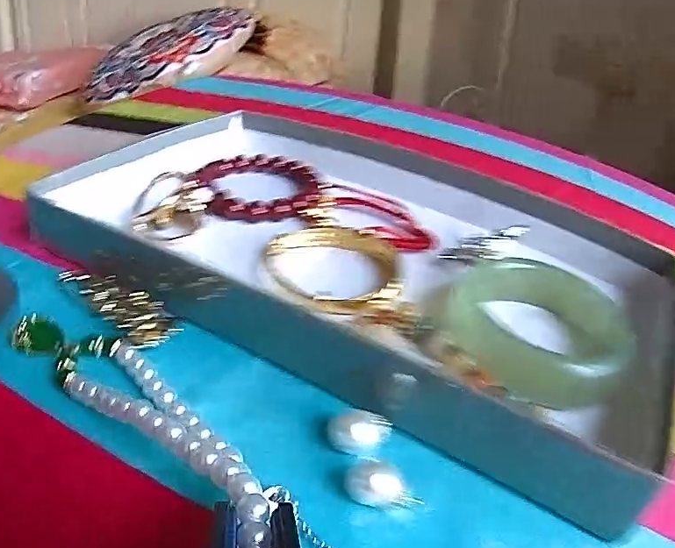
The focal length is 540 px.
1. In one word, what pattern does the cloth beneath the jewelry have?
Stripes
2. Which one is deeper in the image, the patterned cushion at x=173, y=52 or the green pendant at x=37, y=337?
patterned cushion
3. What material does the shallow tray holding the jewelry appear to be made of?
The shallow tray appears to be made of cardboard.
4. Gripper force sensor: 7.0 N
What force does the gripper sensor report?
The gripper sensor reports a force of 7.0 N.
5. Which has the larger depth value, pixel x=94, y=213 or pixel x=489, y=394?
pixel x=94, y=213
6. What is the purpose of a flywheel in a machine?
A flywheel stores rotational energy and helps to keep the speed of the machine steady.
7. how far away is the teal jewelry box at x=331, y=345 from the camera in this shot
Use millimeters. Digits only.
168
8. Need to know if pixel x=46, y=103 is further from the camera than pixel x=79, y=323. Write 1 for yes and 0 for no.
1
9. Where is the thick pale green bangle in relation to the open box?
Inside the open box
